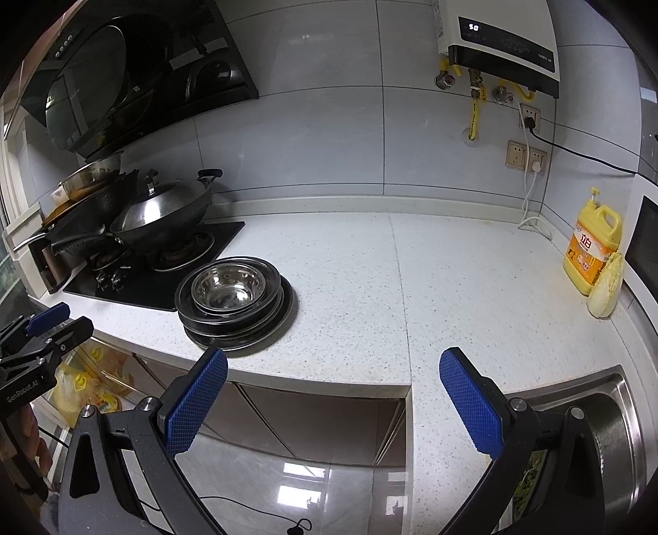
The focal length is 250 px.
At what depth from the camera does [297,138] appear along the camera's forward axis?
649mm

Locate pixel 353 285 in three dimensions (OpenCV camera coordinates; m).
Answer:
(0.045, 0.015, 0.479)

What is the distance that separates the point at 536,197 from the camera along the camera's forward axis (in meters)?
0.624

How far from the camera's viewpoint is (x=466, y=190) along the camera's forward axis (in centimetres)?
67.2

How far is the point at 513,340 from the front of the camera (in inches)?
13.15

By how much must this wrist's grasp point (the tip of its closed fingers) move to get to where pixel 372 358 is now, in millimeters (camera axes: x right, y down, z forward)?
(60, 80, 216)

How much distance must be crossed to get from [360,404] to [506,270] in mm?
437

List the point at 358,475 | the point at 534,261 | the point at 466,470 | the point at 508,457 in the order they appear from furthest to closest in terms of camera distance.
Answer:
the point at 358,475
the point at 534,261
the point at 466,470
the point at 508,457

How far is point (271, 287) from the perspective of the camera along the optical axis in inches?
15.91

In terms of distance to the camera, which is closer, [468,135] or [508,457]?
[508,457]

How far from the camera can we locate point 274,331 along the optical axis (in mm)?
375

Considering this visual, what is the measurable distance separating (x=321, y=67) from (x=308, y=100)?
11.0cm

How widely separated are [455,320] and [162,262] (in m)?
0.714

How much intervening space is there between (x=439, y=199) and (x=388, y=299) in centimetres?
45.0

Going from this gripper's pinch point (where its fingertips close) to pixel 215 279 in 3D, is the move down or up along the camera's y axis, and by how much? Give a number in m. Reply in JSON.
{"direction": "up", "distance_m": 0.032}

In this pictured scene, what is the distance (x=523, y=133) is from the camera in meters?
0.512

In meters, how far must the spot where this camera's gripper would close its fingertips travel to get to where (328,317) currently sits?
0.290

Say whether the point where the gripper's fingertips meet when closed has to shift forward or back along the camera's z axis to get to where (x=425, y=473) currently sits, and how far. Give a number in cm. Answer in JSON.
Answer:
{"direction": "forward", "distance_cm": 7.6}

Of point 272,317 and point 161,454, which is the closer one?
point 161,454

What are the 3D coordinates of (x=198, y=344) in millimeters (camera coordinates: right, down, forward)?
(-210, 107, 355)

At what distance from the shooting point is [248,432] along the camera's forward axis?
2.105ft

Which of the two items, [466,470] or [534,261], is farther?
[534,261]

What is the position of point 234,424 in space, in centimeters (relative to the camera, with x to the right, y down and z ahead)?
(-27.7, 42.4, 60.3)

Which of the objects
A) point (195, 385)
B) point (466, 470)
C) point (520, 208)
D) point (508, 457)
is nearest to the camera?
point (508, 457)

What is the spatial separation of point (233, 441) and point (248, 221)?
858mm

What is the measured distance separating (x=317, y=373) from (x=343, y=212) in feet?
1.763

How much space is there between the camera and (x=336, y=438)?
542 millimetres
